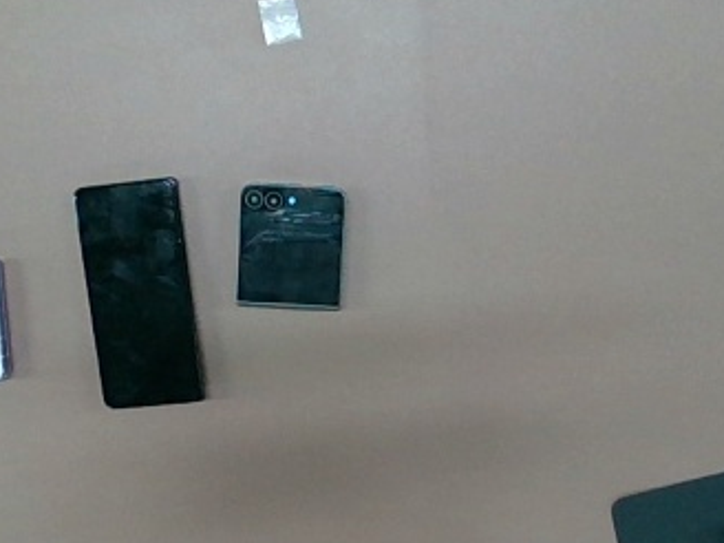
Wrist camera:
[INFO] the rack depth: not in frame
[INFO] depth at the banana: not in this picture
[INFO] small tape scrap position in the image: (283, 18)
